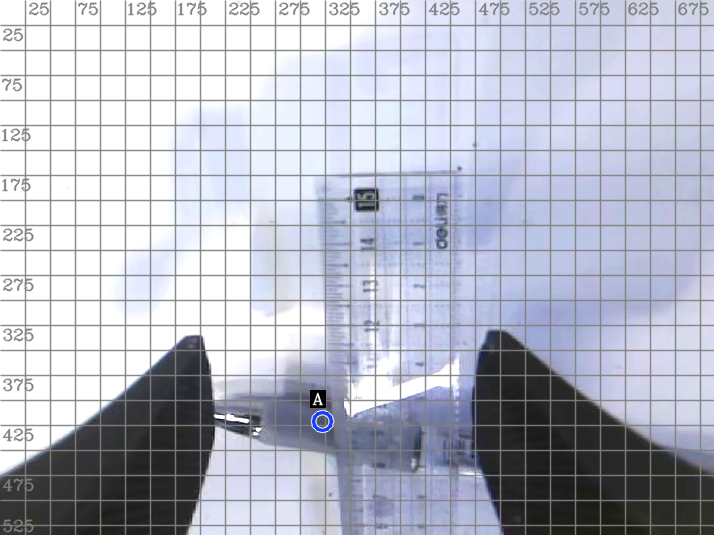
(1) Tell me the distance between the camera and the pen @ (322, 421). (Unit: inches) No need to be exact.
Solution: 6 inches
